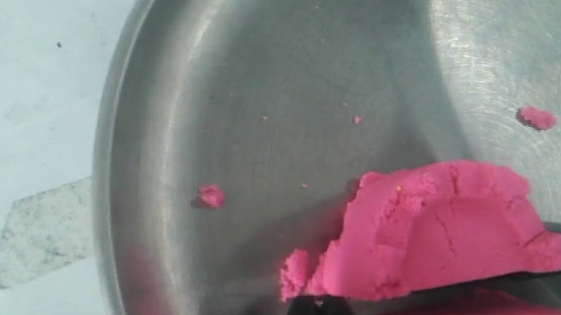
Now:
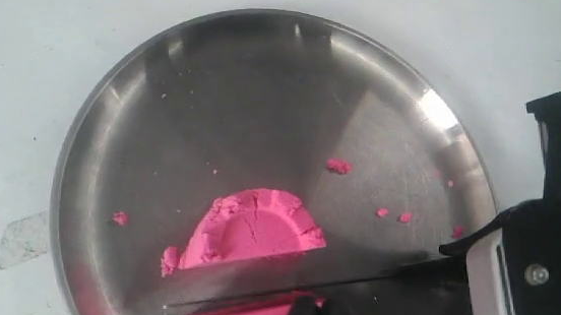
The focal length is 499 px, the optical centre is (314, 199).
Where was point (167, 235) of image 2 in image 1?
[287, 227]
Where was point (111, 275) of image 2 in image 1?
[199, 300]
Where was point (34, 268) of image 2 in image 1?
[62, 287]
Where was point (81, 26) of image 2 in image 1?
out of view
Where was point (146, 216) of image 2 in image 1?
[254, 194]
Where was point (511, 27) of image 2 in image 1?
out of view
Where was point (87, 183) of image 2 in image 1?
[156, 130]
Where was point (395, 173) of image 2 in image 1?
out of view
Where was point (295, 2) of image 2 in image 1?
out of view
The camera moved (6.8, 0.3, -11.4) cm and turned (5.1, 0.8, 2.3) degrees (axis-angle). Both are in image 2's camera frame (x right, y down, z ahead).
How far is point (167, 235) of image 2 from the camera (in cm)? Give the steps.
In image 1: (287, 227)
Lens distortion: small
With the camera's turn undone = (287, 227) rotated by (-5.1, -0.8, -2.3) degrees = (282, 273)
Shift in x = 282 - 167 = 115 px
Pixels from centre = 282 - 314 = -32 px
Depth = (focal length * move right - pixels from centre * move ahead) / shift = (499 * 6.8 - (-32) * (-11.4)) / 115 = (3393.2 - 364.8) / 115 = 3028.4 / 115 = 26.3 cm
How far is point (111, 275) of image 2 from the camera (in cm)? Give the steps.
In image 1: (199, 300)
Lens distortion: small
With the camera's turn undone = (199, 300) rotated by (-5.1, -0.8, -2.3) degrees = (194, 352)
Shift in x = 194 - 111 = 83 px
Pixels from centre = 194 - 314 = -120 px
Depth = (focal length * move right - pixels from centre * move ahead) / shift = (499 * 6.8 - (-120) * (-11.4)) / 83 = (3393.2 - 1368) / 83 = 2025.2 / 83 = 24.4 cm
